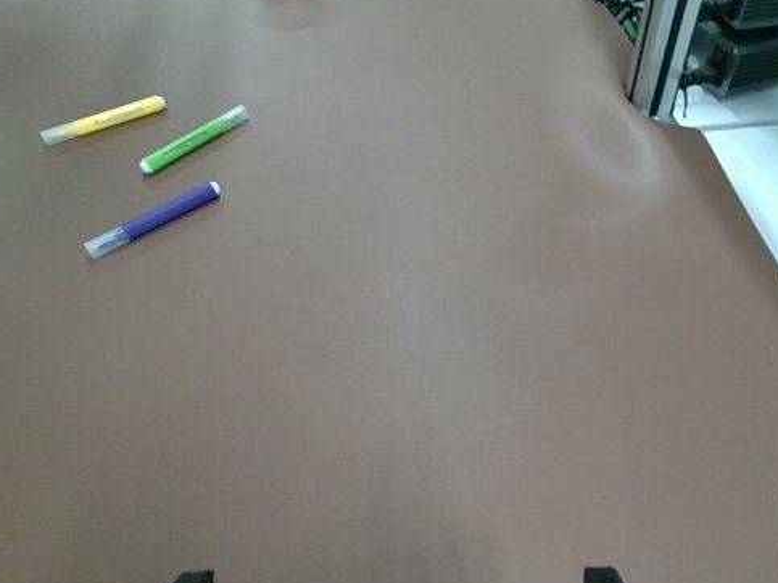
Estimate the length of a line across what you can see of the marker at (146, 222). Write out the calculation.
Actual span ≈ 13.1 cm
Endpoints: (87, 252), (219, 186)
Span in the image = √((219 − 87)² + (252 − 186)²) = 148 px
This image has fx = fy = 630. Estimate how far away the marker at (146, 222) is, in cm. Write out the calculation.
Depth = focal length × actual span / span in the image = 630 × 13.1 / 148 = 55.8 cm
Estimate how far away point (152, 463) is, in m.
0.430
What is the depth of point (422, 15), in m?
0.827
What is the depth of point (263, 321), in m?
0.506
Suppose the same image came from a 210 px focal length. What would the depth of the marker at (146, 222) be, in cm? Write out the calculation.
Depth = focal length × actual span / span in the image = 210 × 13.1 / 148 = 18.6 cm
